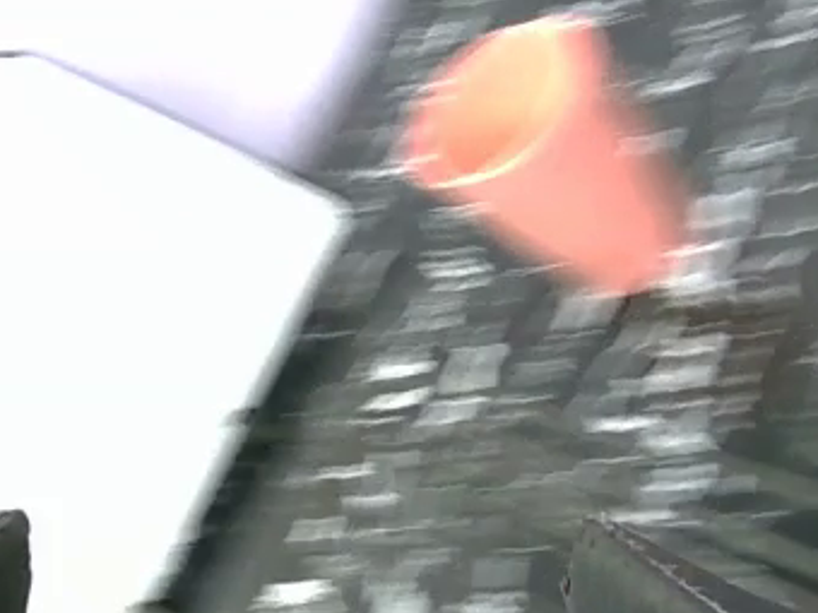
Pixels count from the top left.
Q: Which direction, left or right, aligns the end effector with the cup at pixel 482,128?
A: right
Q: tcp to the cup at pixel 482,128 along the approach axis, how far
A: about 32 cm
